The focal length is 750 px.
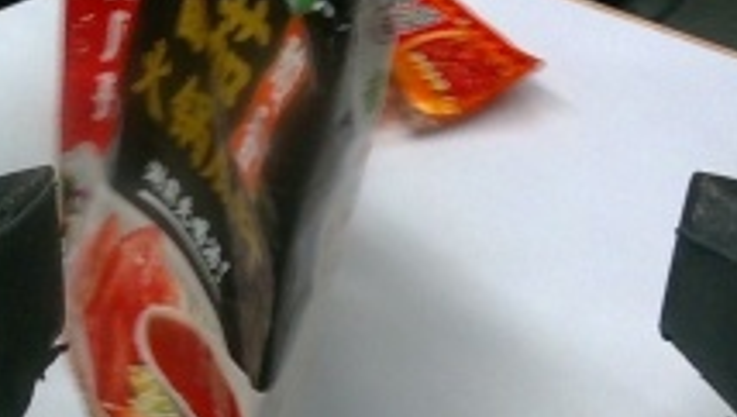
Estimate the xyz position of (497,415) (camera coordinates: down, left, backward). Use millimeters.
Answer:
(82, -50, -308)

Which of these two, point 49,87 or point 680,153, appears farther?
point 49,87

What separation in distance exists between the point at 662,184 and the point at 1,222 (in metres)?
0.383

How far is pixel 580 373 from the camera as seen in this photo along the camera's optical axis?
321 mm

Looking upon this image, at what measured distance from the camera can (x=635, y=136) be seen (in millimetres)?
437

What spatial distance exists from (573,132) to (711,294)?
1.178 ft

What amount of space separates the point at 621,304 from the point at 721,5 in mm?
1672

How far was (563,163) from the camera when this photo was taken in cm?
42.0

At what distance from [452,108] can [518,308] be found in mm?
139

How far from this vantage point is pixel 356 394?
1.028 ft

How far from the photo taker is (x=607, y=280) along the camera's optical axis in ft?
1.177

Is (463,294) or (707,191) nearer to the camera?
(707,191)

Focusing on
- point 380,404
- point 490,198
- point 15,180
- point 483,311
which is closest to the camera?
point 15,180

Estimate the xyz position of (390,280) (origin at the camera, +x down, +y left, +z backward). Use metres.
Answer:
(0.034, -0.010, -0.358)

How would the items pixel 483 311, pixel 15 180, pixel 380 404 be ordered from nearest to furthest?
pixel 15 180 < pixel 380 404 < pixel 483 311

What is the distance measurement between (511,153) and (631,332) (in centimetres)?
12.8

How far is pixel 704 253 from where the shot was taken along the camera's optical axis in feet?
0.303

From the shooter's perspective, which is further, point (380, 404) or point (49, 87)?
point (49, 87)

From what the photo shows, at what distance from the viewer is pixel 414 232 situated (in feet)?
1.249

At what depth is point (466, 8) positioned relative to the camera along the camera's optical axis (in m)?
0.519

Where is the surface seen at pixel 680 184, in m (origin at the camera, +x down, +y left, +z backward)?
(-0.013, -0.160, -0.407)

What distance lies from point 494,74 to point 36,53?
0.321 m

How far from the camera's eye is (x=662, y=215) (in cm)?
39.0
